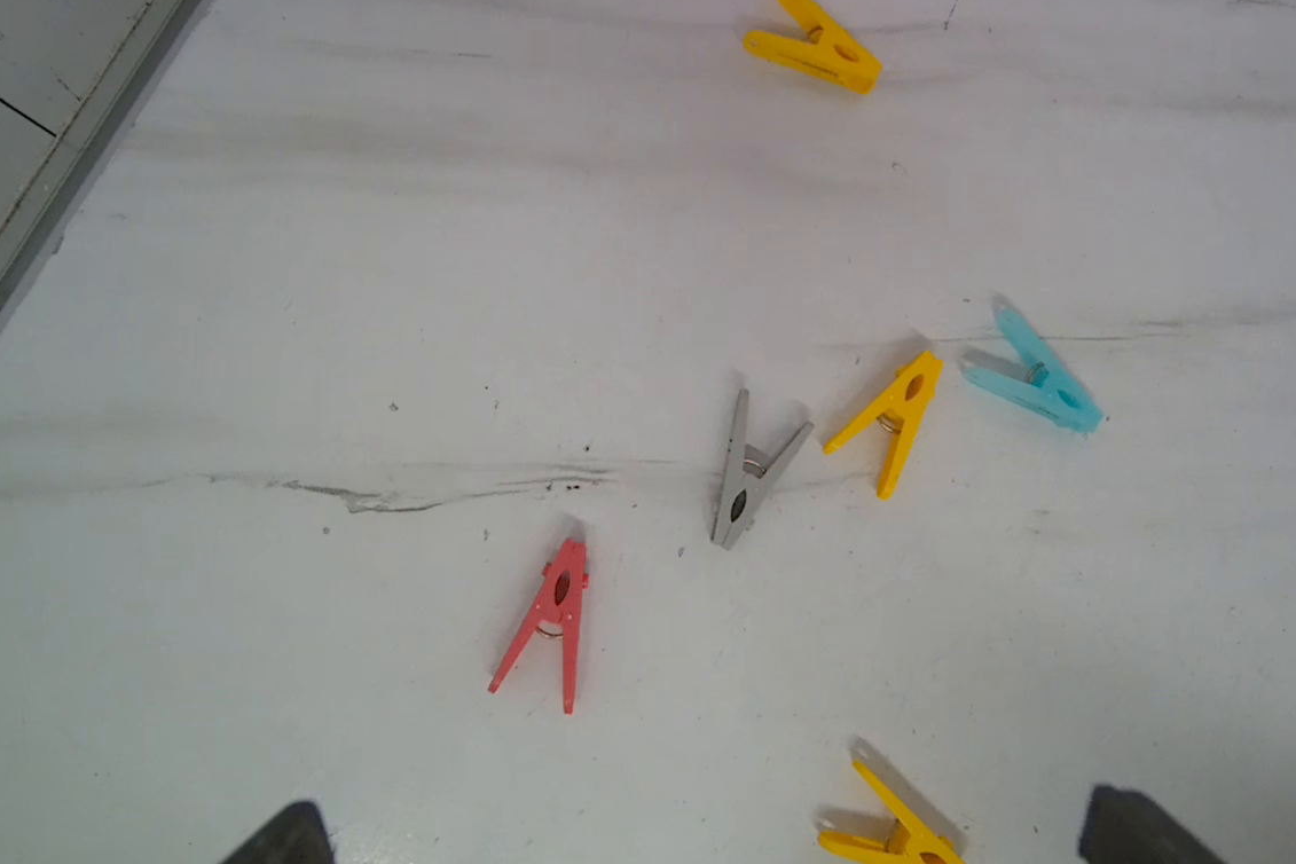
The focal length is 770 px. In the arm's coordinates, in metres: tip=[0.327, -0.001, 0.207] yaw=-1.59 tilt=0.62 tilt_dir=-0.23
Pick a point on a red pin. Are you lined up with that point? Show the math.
Red pin: at (567, 571)
Going straight down, the gripper lands at: (605, 607)
Offset right in the image ≈ -0.013 m
Offset up in the image ≈ 0.013 m
Image right, in the arm's axes = (cos(yaw), sin(yaw)) = (cos(-1.59), sin(-1.59)) = (-0.019, -1.000)
Image up, in the arm's axes = (-sin(yaw), cos(yaw)) = (1.000, -0.019)
Move = offset right × image right + offset up × image up = -0.013 × (-0.019, -1.000) + 0.013 × (1.000, -0.019) = (0.013, 0.013) m
New position = tip + move = (0.327, -0.001) + (0.013, 0.013) = (0.340, 0.012) m
Length of the move = √(0.013² + 0.013²) = 0.018 m
Lined up (within 0.02 m)? 0.018 < 0.02, so yes
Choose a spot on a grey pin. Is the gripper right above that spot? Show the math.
Grey pin: at (751, 476)
Going straight down, the gripper lands at: (605, 607)
Offset right in the image ≈ 0.053 m
Offset up in the image ≈ 0.045 m
Image right, in the arm's axes = (cos(yaw), sin(yaw)) = (cos(-1.59), sin(-1.59)) = (-0.019, -1.000)
Image up, in the arm's axes = (-sin(yaw), cos(yaw)) = (1.000, -0.019)
Move = offset right × image right + offset up × image up = 0.053 × (-0.019, -1.000) + 0.045 × (1.000, -0.019) = (0.044, -0.054) m
New position = tip + move = (0.327, -0.001) + (0.044, -0.054) = (0.371, -0.055) m
Length of the move = √(0.044² + (-0.054)²) = 0.070 m
Lined up (within 0.02 m)? 0.070 ≥ 0.02, so no
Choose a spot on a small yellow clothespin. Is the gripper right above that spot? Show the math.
Small yellow clothespin: at (919, 857)
Going straight down, the gripper lands at: (605, 607)
Offset right in the image ≈ 0.113 m
Offset up in the image ≈ -0.083 m
Image right, in the arm's axes = (cos(yaw), sin(yaw)) = (cos(-1.59), sin(-1.59)) = (-0.019, -1.000)
Image up, in the arm's axes = (-sin(yaw), cos(yaw)) = (1.000, -0.019)
Move = offset right × image right + offset up × image up = 0.113 × (-0.019, -1.000) + (-0.083) × (1.000, -0.019) = (-0.085, -0.111) m
New position = tip + move = (0.327, -0.001) + (-0.085, -0.111) = (0.242, -0.112) m
Length of the move = √((-0.085)² + (-0.111)²) = 0.140 m
Lined up (within 0.02 m)? 0.140 ≥ 0.02, so no
